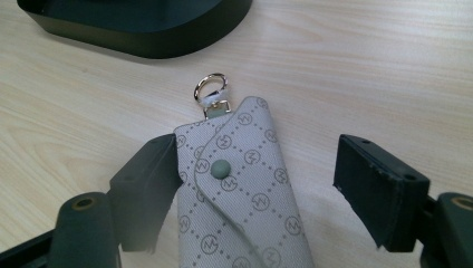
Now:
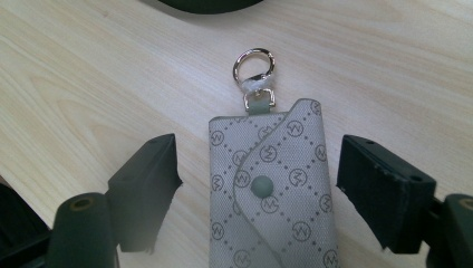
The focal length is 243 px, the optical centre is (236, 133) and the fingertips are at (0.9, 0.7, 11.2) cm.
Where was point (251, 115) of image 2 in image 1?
[209, 119]
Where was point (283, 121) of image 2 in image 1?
[234, 114]
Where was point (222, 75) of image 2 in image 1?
[186, 100]
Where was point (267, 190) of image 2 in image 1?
[225, 171]
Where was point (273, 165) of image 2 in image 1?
[229, 150]
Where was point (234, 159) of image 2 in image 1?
[196, 154]
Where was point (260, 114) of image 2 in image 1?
[216, 116]
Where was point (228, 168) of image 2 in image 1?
[190, 163]
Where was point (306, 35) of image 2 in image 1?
[251, 60]
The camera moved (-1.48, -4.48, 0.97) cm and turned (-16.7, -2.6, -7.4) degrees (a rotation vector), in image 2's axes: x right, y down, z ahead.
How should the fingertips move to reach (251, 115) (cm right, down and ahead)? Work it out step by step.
In image 1: (209, 119)
Lens distortion: small
Corrected for the turn = (209, 119) rotated by (16.7, 2.6, 7.4) degrees = (226, 42)
Shift in y = 42 - 115 = -73 px
Pixels from centre = 42 - 133 = -91 px
Depth = (focal length * move down - pixels from centre * move ahead) / shift = (243 * (-4.48) - (-91) * 0.97) / (-73) = (-1088.64 - (-88.27)) / (-73) = -1000.37 / (-73) = 13.7 cm
Right of the camera = (x - centre x) * depth / focal length = (251 - 236) * 13.7 / 243 = 0.8 cm
Down from the camera = (y - centre y) * depth / focal length = (115 - 133) * 13.7 / 243 = -1.0 cm
Offset = (right, down, depth) - fingertips = (0.8, -1.0, 13.7) - (0.9, 0.7, 11.2) = (-0.1, -1.7, 2.5) cm
Between the fingers? no
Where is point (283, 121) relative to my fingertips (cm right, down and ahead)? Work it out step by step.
In image 1: (234, 114)
Lens distortion: small
Corrected for the turn = (234, 114) rotated by (16.7, 2.6, 7.4) degrees = (253, 40)
Shift in y = 40 - 121 = -81 px
Pixels from centre = 40 - 133 = -93 px
Depth = (focal length * move down - pixels from centre * move ahead) / shift = (243 * (-4.48) - (-93) * 0.97) / (-81) = (-1088.64 - (-90.21)) / (-81) = -998.43 / (-81) = 12.3 cm
Right of the camera = (x - centre x) * depth / focal length = (283 - 236) * 12.3 / 243 = 2.4 cm
Down from the camera = (y - centre y) * depth / focal length = (121 - 133) * 12.3 / 243 = -0.6 cm
Offset = (right, down, depth) - fingertips = (2.4, -0.6, 12.3) - (0.9, 0.7, 11.2) = (1.5, -1.3, 1.1) cm
Between the fingers? maybe
